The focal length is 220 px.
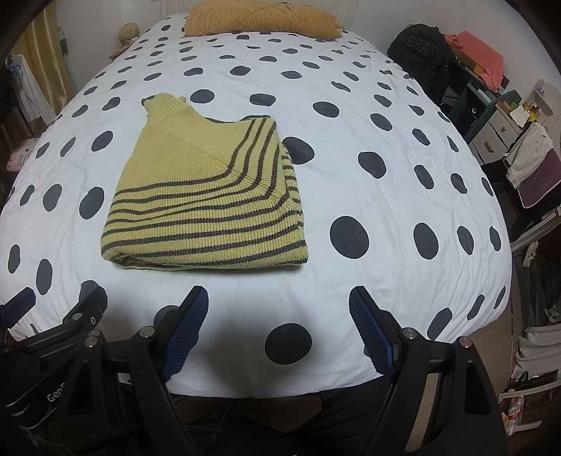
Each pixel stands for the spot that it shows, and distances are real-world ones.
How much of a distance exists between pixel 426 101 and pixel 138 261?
3.165 ft

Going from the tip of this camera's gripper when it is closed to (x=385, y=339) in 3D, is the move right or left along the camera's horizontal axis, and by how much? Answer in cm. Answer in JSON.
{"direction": "right", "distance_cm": 4.4}

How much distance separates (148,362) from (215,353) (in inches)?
7.93

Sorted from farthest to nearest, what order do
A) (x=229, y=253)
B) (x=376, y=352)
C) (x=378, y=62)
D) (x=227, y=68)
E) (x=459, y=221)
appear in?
(x=378, y=62), (x=227, y=68), (x=459, y=221), (x=229, y=253), (x=376, y=352)

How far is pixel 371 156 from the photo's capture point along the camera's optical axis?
1.186 feet

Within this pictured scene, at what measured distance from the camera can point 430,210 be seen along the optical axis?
0.322 m

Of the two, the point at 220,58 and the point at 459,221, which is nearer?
the point at 459,221

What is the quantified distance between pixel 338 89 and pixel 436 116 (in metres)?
0.376

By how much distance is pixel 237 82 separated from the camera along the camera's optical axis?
0.442m

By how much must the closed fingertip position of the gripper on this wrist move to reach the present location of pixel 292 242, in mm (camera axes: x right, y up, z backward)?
(16, 25, -87)

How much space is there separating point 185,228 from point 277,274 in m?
0.120

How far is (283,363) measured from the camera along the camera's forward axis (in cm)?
23.4

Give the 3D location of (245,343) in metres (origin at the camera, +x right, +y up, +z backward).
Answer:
(-0.037, -0.136, -0.232)

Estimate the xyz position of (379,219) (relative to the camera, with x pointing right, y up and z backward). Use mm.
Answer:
(158, 19, -303)

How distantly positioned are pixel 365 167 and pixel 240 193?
0.783 ft

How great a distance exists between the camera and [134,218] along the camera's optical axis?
0.213 m

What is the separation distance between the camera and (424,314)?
26.0 cm

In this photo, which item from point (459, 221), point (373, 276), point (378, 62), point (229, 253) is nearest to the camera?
point (229, 253)

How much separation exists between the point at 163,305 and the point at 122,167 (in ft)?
0.855

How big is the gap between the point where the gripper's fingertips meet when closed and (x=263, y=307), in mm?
128

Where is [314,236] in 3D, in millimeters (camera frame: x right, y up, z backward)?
(50, -7, -281)

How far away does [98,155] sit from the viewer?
30.7 centimetres

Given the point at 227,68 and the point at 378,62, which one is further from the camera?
the point at 378,62

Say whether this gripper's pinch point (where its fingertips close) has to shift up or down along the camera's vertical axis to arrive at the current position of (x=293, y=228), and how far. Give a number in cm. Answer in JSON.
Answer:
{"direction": "up", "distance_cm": 3.9}

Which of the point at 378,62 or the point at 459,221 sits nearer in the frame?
the point at 459,221

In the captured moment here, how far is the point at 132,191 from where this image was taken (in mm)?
225

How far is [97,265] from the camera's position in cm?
22.8
